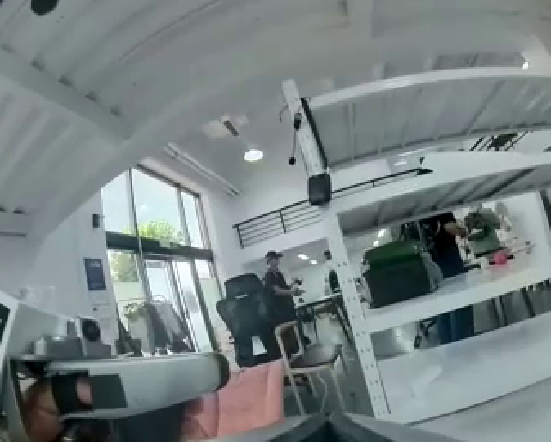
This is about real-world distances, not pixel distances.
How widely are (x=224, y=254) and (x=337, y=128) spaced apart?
6.464 meters

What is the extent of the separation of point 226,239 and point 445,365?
23.059ft

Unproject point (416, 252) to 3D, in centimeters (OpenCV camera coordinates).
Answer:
(55.5, 10.5, 87.5)

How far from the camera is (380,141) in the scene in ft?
4.347

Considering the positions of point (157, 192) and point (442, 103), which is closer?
point (442, 103)

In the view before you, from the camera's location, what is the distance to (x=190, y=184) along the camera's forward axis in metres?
7.142

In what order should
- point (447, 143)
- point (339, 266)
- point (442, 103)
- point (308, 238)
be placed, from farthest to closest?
point (308, 238) → point (447, 143) → point (442, 103) → point (339, 266)

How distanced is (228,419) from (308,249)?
5918 mm

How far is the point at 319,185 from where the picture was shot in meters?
0.824

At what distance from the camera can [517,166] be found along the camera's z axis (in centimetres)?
67.1

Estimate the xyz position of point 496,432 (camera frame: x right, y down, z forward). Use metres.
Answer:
(1.072, 0.986, 0.596)

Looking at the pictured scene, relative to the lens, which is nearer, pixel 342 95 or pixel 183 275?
pixel 342 95

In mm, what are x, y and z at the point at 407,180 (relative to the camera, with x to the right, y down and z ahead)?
(443, -157, 786)

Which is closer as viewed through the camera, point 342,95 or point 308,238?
point 342,95

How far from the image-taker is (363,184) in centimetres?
699.1

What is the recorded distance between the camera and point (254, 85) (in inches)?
69.85

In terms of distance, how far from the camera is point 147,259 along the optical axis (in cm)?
485.5

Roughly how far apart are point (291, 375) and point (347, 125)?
1510mm

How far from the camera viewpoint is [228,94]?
179.2 cm

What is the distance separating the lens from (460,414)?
86.0cm

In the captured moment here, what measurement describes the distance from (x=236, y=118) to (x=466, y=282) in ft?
19.623

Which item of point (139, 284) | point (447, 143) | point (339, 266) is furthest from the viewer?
point (139, 284)

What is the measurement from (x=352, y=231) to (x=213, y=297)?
5731 millimetres
